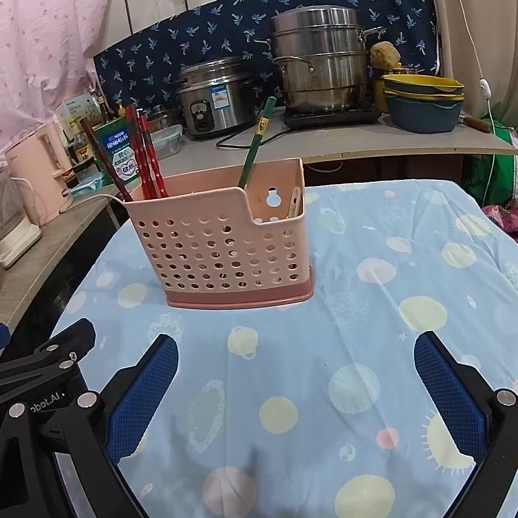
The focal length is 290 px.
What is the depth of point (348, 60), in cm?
66.8
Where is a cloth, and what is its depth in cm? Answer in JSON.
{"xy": [264, 399], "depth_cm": 24.0}
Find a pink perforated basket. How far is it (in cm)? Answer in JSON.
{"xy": [217, 243], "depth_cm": 28.1}
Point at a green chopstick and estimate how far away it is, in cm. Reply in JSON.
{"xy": [269, 105], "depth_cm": 25.6}
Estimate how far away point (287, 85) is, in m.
0.753
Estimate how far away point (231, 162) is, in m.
0.667
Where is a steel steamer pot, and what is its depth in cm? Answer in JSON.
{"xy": [319, 52], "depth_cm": 64.2}
